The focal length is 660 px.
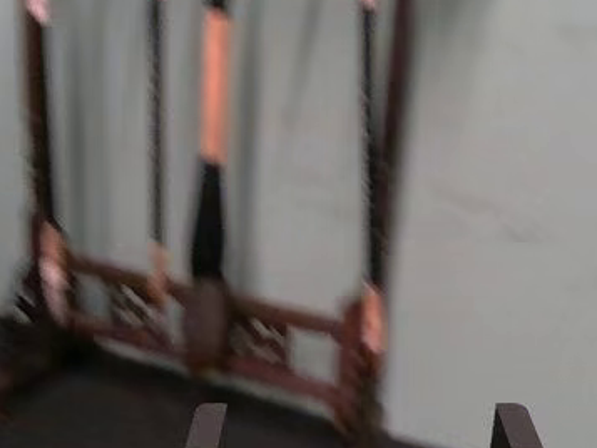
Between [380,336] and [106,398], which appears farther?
[106,398]

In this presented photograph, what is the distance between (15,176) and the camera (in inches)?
22.22

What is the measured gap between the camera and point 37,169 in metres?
0.44

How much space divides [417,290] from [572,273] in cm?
9.6

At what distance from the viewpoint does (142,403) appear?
0.48 metres

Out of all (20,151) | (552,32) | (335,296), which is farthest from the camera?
(20,151)

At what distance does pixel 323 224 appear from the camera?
1.450 ft

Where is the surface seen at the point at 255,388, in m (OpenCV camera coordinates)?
(-0.032, 0.124, 0.498)

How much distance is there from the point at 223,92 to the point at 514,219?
0.606 feet

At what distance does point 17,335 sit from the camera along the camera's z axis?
0.47m

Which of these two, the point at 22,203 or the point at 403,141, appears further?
the point at 22,203

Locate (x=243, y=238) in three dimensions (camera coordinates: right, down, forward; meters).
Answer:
(-0.039, 0.010, 0.473)

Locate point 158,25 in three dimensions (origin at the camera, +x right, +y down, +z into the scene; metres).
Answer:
(-0.080, -0.113, 0.378)

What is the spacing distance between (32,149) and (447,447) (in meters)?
0.34

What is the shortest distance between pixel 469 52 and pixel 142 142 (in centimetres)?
24.8

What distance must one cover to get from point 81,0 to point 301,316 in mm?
283

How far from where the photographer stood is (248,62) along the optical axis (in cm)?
43.6

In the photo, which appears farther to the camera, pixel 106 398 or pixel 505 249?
pixel 106 398

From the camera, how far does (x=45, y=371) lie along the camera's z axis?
1.632 ft

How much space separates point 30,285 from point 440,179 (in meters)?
0.29

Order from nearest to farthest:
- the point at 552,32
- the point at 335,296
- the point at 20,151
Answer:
1. the point at 552,32
2. the point at 335,296
3. the point at 20,151

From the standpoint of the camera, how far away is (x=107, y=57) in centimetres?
48.6

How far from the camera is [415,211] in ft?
1.34
